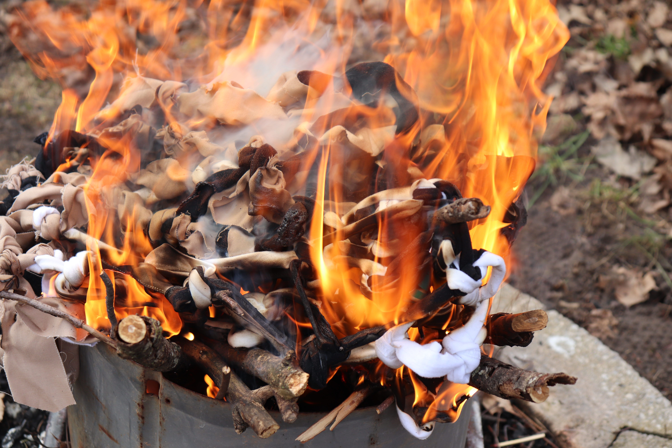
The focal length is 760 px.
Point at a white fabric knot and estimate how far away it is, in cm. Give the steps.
Location: (435, 352)
Edge pixels: (377, 355), (480, 346)
Span in the image = √((480 - 377)² + (355 - 346)²) = 103 px
True span ≈ 11.9 cm
Depth = focal length · true span / span in the image = 760 · 11.9 / 103 = 87.8 cm
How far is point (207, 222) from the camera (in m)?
1.030
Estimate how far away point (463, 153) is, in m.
1.095
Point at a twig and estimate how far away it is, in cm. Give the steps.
Location: (336, 414)
Edge pixels: (299, 441), (371, 387)
Span in the image = √((371 - 299)² + (441 - 387)²) = 90 px
True span ≈ 10.8 cm
Depth = focal length · true span / span in the image = 760 · 10.8 / 90 = 91.2 cm
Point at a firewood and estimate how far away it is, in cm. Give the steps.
Location: (515, 381)
Edge pixels: (472, 375), (574, 383)
Span in the image = √((574 - 472)² + (383 - 375)²) = 102 px
True span ≈ 11.8 cm
Depth = focal length · true span / span in the image = 760 · 11.8 / 102 = 87.9 cm
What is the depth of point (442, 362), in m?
0.867
